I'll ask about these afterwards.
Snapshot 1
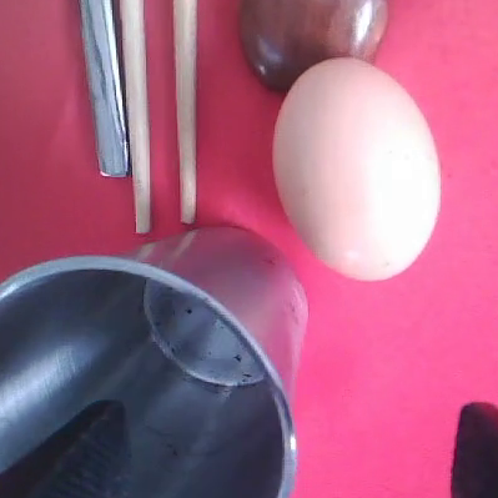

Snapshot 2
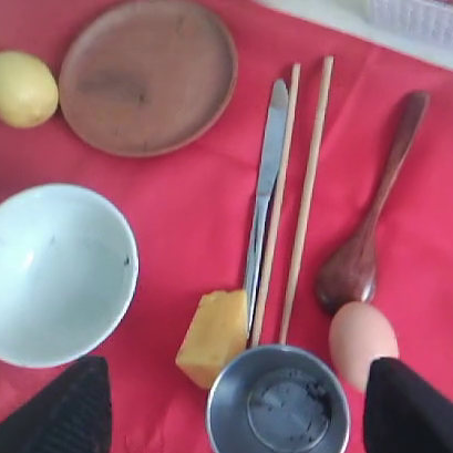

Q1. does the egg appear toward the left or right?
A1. right

